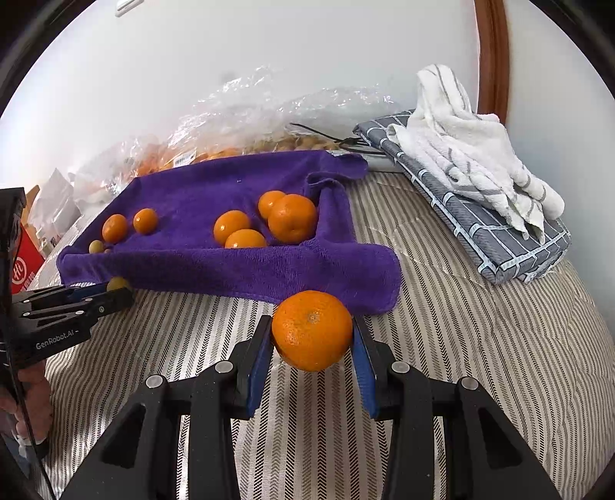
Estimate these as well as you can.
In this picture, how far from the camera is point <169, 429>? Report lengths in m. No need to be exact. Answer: 0.05 m.
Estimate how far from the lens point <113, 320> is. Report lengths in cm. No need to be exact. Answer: 16 cm.
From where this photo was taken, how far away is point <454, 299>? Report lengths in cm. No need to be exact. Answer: 16 cm.
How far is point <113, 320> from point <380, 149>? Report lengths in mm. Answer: 374 mm.
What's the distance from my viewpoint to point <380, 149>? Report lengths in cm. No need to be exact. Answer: 29 cm.
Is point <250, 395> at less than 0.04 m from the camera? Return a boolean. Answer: False
